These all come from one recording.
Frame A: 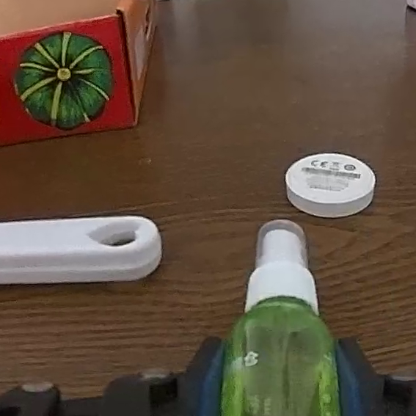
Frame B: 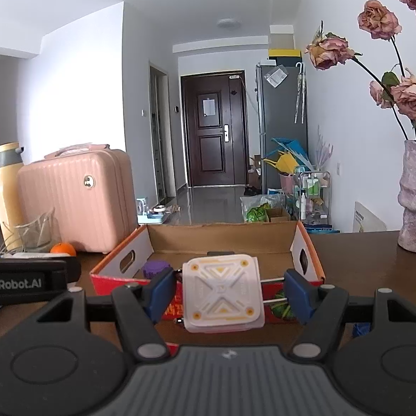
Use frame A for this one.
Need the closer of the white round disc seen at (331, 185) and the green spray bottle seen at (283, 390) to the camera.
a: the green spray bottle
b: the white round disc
a
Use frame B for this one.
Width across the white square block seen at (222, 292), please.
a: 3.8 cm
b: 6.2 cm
a
